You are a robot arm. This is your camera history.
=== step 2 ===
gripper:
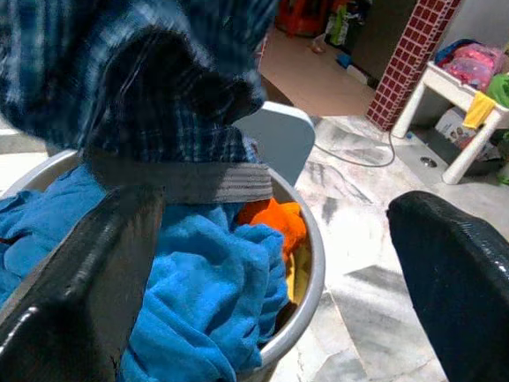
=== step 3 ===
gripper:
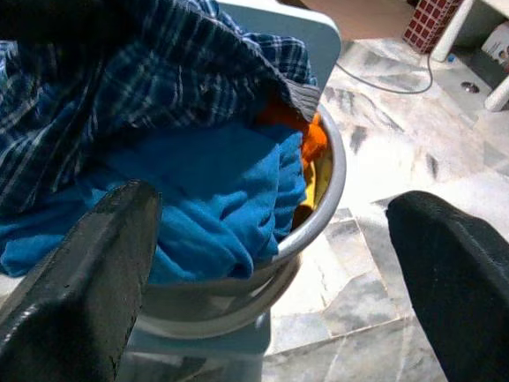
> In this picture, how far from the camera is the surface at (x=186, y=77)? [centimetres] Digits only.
22
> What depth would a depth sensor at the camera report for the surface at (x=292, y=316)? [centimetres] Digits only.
87
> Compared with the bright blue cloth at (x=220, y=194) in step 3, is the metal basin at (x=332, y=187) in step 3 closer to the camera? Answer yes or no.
No.
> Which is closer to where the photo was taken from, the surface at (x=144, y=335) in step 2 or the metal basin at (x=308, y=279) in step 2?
surface at (x=144, y=335) in step 2
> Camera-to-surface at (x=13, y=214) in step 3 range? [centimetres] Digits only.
25
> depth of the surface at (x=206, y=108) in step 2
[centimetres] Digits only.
27
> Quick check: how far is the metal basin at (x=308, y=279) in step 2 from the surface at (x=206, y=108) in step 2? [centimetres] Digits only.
20
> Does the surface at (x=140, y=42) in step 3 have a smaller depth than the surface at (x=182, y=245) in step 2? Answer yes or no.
Yes.
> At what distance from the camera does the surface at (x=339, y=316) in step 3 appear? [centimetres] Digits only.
88
